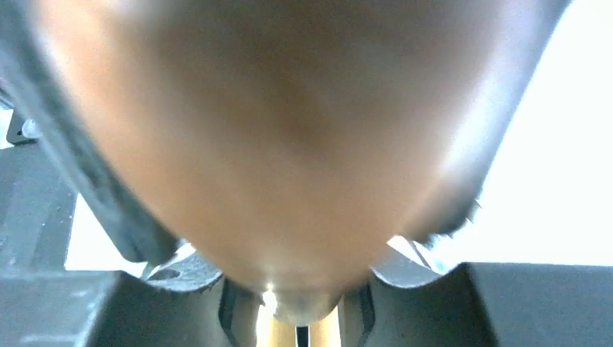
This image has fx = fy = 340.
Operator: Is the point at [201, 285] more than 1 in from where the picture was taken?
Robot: yes
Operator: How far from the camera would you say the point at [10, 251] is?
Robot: Roughly 10.7 in from the viewpoint.
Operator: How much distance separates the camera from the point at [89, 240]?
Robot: Looks like 10.9 in.
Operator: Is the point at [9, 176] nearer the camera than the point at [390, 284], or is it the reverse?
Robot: The point at [390, 284] is nearer.
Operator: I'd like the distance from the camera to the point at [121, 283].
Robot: Approximately 1.4 in.
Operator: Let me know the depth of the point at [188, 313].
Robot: 1.9 in, roughly.
